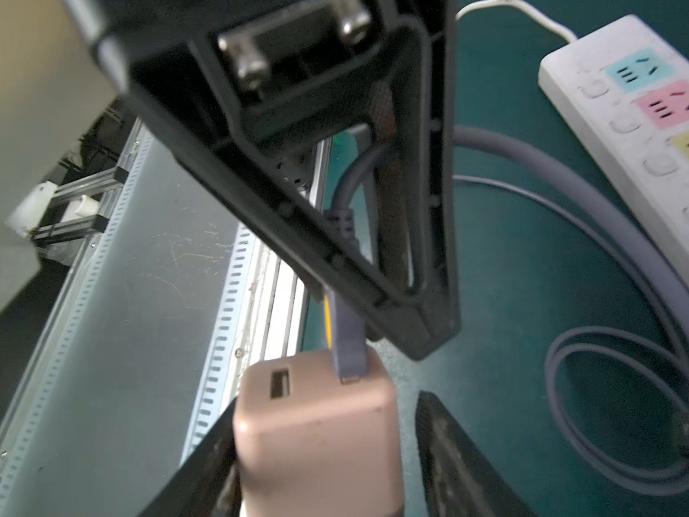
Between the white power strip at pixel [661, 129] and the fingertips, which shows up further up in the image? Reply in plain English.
The white power strip at pixel [661, 129] is further up in the image.
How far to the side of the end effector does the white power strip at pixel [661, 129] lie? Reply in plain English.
The off-center distance of the white power strip from the gripper centerline is 0.255 meters to the right.
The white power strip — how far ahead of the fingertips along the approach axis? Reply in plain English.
Counting only the direction the gripper points, the white power strip is ahead of the jaw tips by 0.185 meters.
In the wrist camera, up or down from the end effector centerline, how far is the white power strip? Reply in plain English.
In the gripper's frame, the white power strip sits relative to its pointing line, up or down, at 0.056 meters up.
